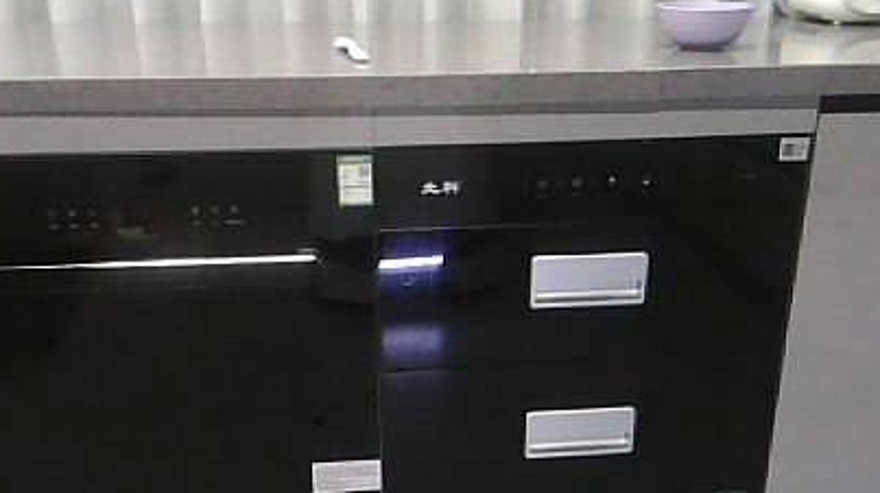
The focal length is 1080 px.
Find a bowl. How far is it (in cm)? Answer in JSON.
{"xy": [693, 22], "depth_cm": 146.9}
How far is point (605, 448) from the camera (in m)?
1.59
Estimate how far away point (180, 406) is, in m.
1.47
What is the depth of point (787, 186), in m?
1.45
